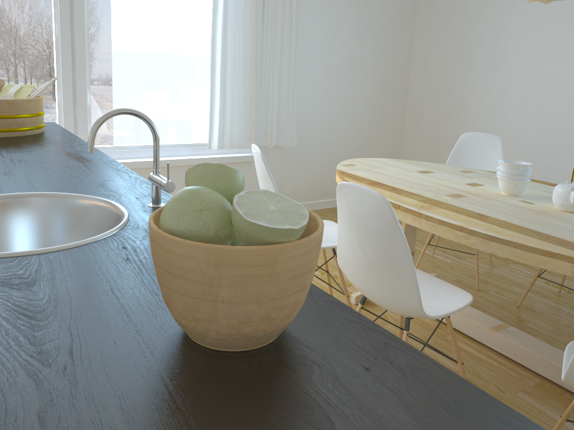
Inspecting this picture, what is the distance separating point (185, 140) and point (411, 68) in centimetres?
236

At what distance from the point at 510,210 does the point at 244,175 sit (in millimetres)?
2431

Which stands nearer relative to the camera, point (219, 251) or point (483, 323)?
point (219, 251)

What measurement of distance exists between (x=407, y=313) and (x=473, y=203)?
2.50 ft

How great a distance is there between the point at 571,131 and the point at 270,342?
3847 millimetres

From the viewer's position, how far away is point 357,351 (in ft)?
2.03

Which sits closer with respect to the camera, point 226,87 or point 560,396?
point 560,396

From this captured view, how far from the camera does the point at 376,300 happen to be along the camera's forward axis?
1858 millimetres

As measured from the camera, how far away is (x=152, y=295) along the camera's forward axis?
73 cm

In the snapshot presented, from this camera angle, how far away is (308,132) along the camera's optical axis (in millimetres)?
4474

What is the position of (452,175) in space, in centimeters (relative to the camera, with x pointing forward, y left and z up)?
(288, -92, 22)

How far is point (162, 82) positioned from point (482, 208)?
2.50m

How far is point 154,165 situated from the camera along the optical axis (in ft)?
3.70

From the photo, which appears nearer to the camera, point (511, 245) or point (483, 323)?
point (511, 245)

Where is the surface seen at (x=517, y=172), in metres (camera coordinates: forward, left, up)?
(2.40, -1.07, 0.20)

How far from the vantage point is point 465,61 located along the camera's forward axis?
14.5ft

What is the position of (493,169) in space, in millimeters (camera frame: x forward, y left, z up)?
(3423, -1363, 302)

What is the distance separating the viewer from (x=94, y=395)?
51cm

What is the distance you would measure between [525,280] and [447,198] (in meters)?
1.43

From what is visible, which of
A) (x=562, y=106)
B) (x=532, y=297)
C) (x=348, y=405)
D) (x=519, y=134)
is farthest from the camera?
(x=519, y=134)

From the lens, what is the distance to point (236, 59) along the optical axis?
3.81 m

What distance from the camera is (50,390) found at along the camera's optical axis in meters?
0.52

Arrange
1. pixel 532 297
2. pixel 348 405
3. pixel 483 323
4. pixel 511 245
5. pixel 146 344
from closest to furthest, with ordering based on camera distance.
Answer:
1. pixel 348 405
2. pixel 146 344
3. pixel 511 245
4. pixel 483 323
5. pixel 532 297
